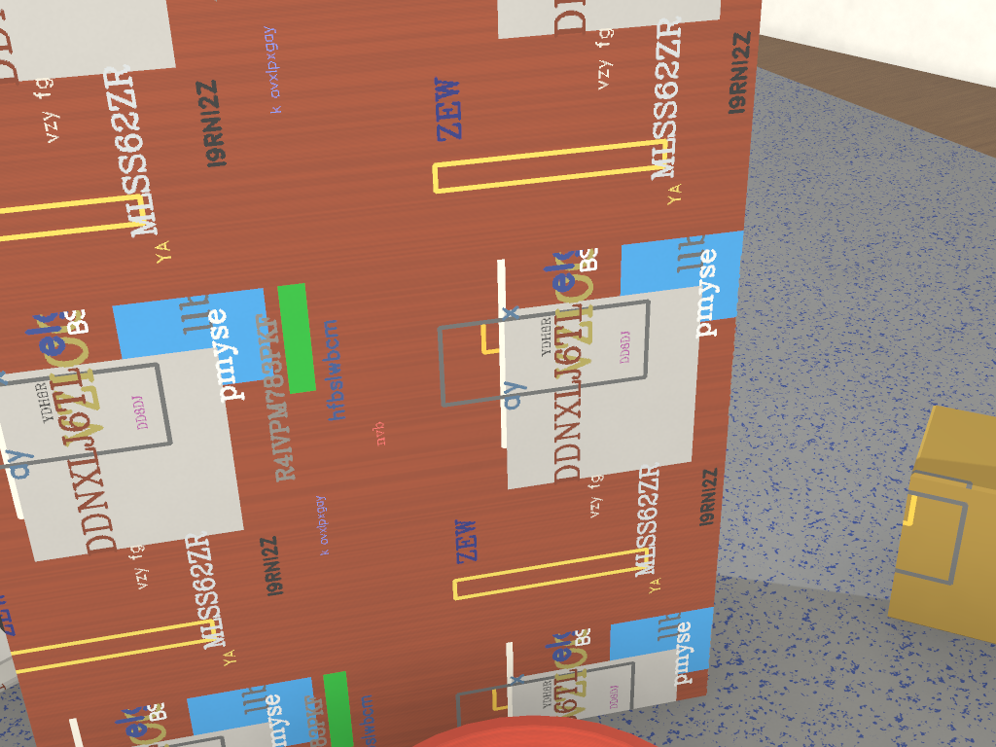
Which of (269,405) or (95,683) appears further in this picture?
(95,683)

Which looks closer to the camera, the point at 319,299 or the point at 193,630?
the point at 319,299

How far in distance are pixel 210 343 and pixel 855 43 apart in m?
3.69

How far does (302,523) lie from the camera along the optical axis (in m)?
0.28

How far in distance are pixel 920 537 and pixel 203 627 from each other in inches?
7.14

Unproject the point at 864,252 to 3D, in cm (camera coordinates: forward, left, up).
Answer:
(55.5, -15.3, 5.1)

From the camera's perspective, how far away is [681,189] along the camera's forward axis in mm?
261

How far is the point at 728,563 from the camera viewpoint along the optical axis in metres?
0.38

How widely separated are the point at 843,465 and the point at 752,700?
0.11 m

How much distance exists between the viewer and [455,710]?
31.7cm

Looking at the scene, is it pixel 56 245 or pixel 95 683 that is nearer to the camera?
pixel 56 245

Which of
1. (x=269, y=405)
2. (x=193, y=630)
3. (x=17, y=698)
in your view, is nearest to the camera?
(x=269, y=405)

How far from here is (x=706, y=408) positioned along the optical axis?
289mm

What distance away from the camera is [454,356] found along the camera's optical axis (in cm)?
26.8

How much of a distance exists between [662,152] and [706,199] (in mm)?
15

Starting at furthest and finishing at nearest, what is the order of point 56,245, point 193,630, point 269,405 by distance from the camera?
point 193,630 → point 269,405 → point 56,245

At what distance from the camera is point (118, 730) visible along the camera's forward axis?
11.67 inches

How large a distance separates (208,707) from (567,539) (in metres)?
0.09

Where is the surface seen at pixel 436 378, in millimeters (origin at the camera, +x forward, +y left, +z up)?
(270, 13, -1)

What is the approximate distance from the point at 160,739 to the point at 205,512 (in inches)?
2.48

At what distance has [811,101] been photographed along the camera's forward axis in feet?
2.35

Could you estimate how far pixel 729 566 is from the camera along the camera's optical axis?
37.9 centimetres

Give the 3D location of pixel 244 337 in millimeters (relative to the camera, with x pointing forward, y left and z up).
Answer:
(255, 49, 7)
